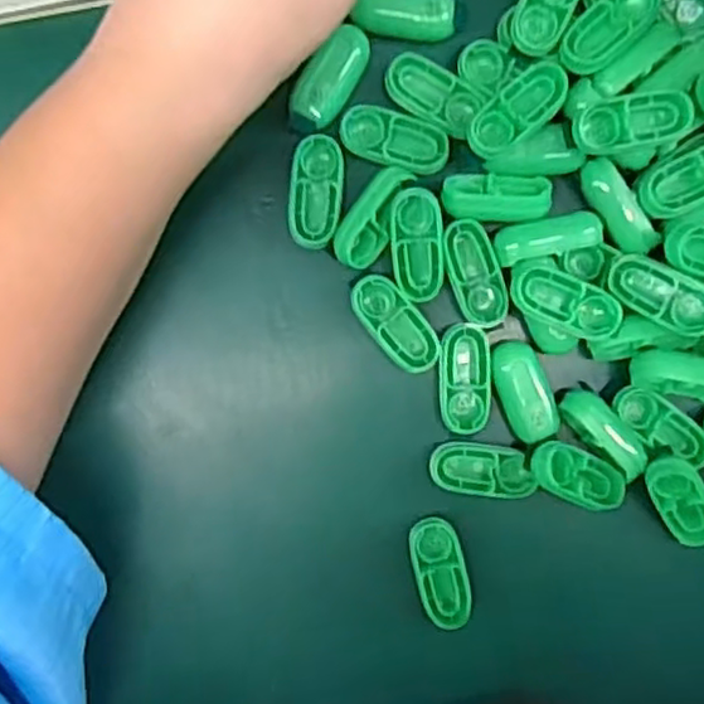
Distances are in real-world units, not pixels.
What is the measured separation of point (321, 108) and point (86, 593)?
6.20 inches

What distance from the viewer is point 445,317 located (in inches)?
10.30

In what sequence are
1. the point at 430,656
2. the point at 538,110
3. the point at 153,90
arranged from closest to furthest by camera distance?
the point at 153,90, the point at 538,110, the point at 430,656

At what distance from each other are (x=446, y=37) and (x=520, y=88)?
0.099 feet

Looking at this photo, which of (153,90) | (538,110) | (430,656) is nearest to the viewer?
(153,90)

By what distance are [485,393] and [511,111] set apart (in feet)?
0.282

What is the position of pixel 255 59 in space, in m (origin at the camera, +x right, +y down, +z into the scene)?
(-0.022, -0.068, 0.192)

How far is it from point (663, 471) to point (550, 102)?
0.117m

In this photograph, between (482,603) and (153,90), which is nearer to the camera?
(153,90)

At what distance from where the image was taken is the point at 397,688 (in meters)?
0.265

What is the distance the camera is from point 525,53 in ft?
0.814

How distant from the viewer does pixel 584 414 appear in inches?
9.98

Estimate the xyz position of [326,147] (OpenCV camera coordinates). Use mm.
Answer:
(-8, -63, 254)

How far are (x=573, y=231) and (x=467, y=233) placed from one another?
0.110 ft

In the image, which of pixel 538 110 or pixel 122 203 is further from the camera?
pixel 538 110

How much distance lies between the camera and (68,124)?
0.190m

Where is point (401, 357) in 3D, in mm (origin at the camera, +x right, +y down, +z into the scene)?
(15, 2, 255)

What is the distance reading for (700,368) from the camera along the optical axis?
254 millimetres

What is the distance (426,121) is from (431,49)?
1.01 inches

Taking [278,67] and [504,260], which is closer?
[278,67]

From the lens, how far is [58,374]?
21.4cm

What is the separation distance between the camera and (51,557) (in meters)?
0.216

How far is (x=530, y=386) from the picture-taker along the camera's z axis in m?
0.252
